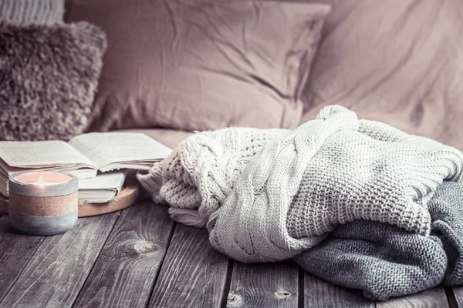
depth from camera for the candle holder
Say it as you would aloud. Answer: one hundred fifteen centimetres
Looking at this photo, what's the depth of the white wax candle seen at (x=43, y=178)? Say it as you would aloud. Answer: one hundred eighteen centimetres
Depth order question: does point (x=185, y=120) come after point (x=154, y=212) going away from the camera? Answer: yes
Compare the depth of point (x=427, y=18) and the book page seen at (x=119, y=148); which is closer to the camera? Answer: the book page seen at (x=119, y=148)
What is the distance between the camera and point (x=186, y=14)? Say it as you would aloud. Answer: one hundred fifty-eight centimetres
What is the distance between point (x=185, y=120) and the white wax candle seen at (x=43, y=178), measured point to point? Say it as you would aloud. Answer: thirty-seven centimetres
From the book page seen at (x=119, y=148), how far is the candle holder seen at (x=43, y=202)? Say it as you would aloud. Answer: nineteen centimetres
